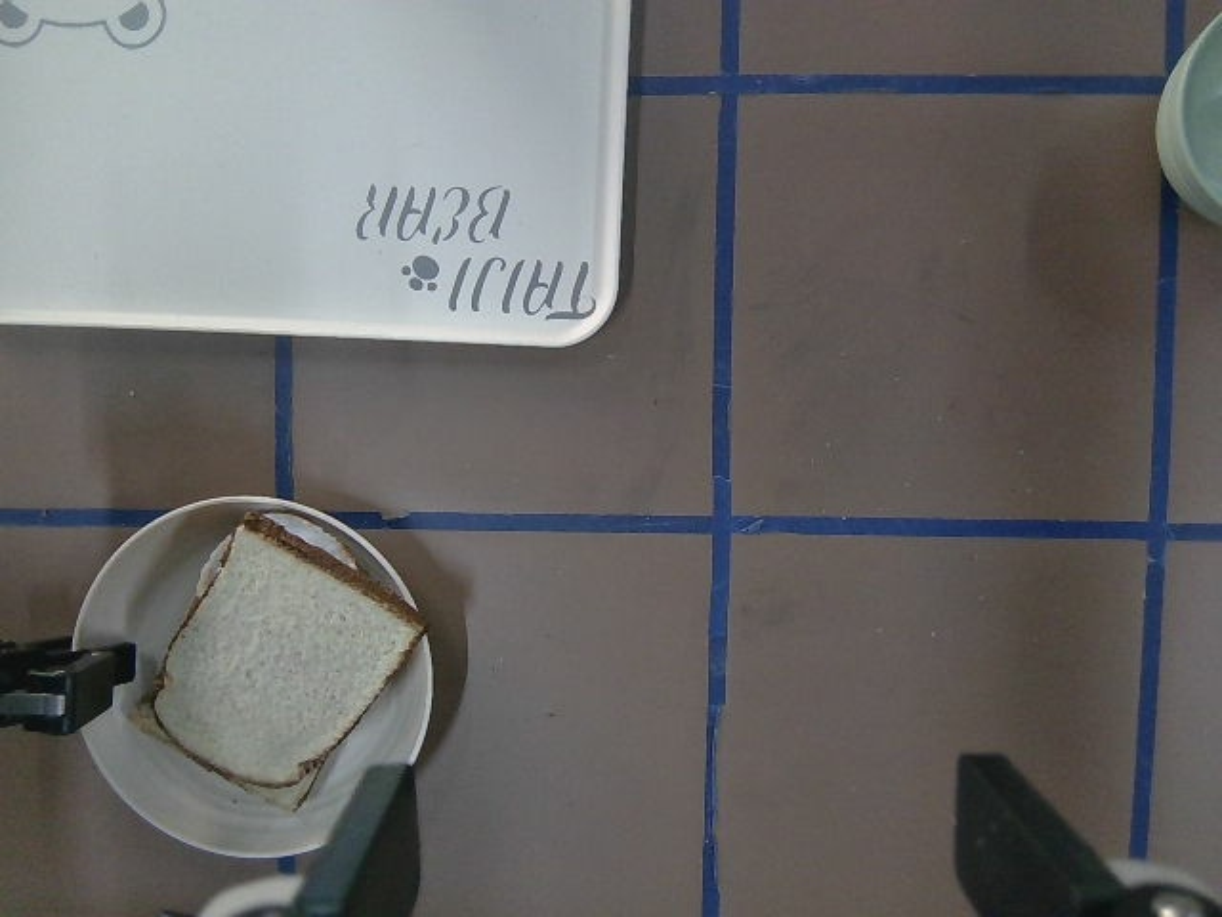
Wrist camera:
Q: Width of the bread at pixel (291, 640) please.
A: 4.0 in, roughly.
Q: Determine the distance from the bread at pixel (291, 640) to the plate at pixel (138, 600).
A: The distance is about 4.2 in.
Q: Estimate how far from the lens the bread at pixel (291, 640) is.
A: Maybe 18.1 in.
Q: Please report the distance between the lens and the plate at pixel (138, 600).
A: Looks like 19.5 in.
